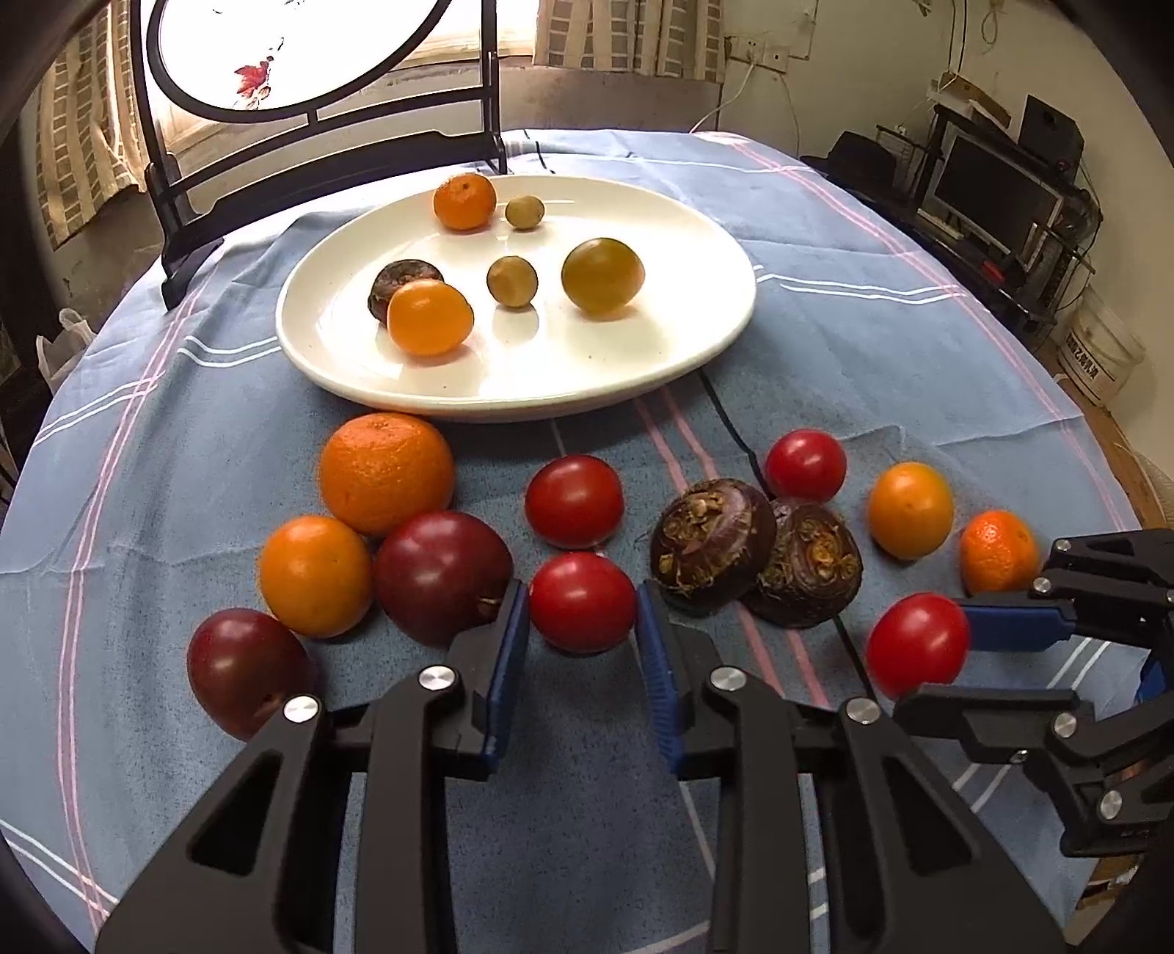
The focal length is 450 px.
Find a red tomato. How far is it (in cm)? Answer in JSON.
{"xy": [581, 613], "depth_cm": 10.9}
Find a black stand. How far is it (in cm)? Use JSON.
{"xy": [323, 169], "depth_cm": 29.9}
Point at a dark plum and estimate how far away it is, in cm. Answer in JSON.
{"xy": [440, 577], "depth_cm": 10.7}
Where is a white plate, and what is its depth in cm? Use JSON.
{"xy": [513, 404], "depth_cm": 13.8}
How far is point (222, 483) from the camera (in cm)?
15.5
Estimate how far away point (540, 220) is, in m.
0.27
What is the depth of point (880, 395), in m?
0.20
